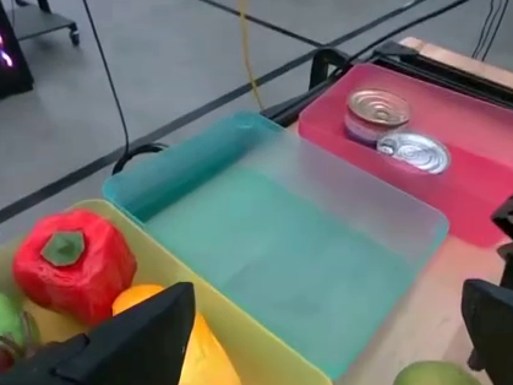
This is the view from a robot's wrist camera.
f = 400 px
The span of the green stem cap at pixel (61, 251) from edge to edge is 3 centimetres.
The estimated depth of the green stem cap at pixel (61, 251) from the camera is 27 centimetres.
